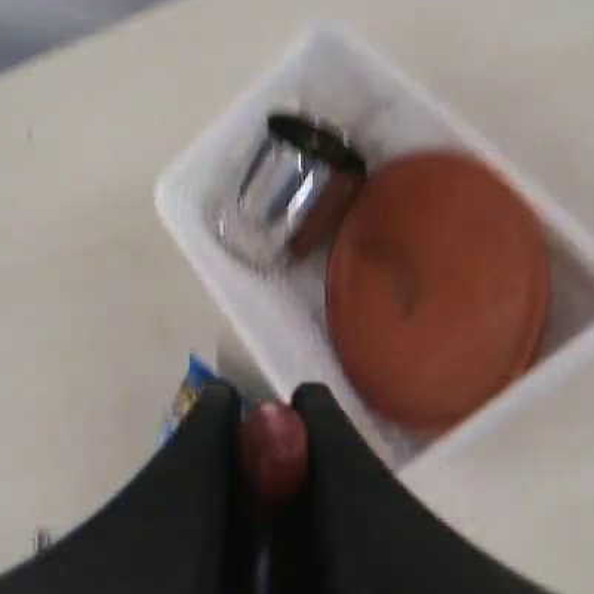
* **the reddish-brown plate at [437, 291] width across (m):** 0.13
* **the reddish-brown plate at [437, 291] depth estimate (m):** 0.36
